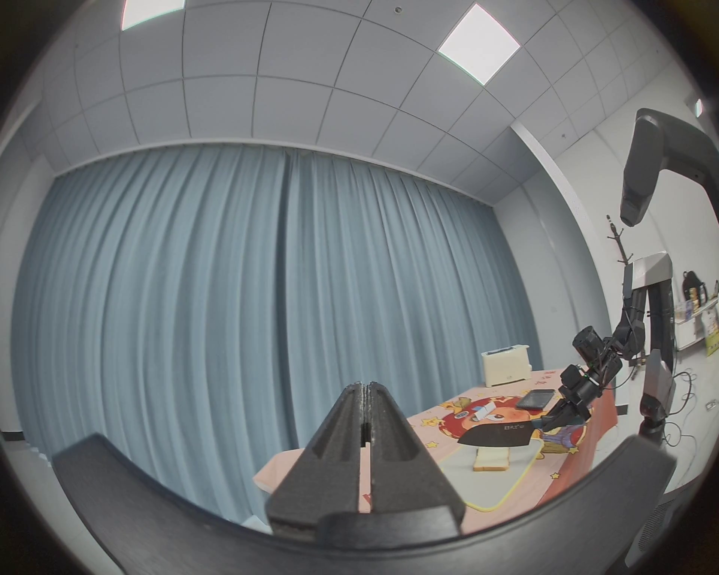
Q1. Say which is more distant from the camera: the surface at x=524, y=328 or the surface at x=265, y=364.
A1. The surface at x=524, y=328

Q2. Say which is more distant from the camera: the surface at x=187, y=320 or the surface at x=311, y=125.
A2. The surface at x=311, y=125

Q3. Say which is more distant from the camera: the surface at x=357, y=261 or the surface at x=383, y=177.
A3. The surface at x=383, y=177

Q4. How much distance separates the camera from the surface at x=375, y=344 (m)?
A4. 1.26m

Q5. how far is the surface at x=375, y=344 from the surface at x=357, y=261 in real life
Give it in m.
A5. 0.60m

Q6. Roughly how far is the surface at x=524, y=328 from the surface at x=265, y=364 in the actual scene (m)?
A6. 2.91m

